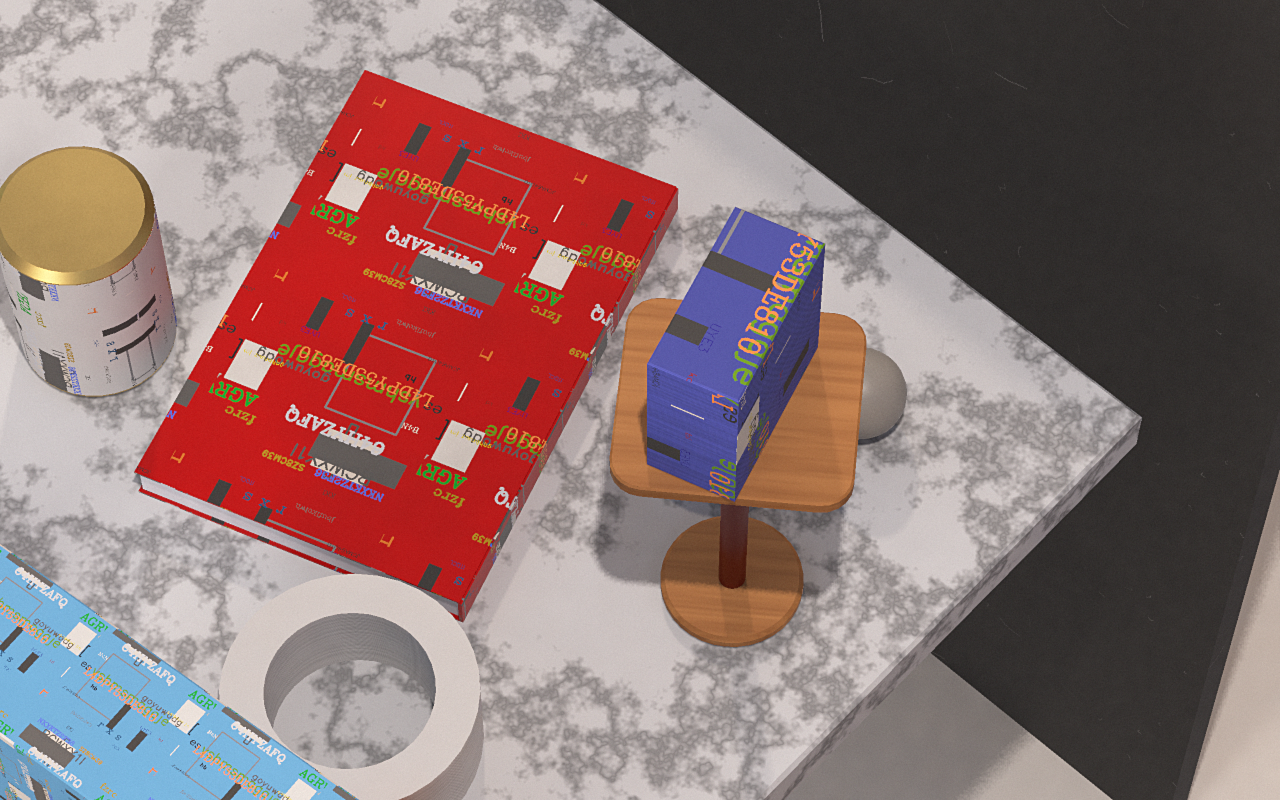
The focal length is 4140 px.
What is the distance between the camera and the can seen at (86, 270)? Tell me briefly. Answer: Estimated at 1.85m.
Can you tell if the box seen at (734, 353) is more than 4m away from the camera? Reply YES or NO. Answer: NO
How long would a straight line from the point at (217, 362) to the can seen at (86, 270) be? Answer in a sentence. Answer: I get 0.10m.
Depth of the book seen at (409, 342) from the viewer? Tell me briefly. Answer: About 1.94m from the camera.
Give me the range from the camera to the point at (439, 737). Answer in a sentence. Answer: That's 1.81m.
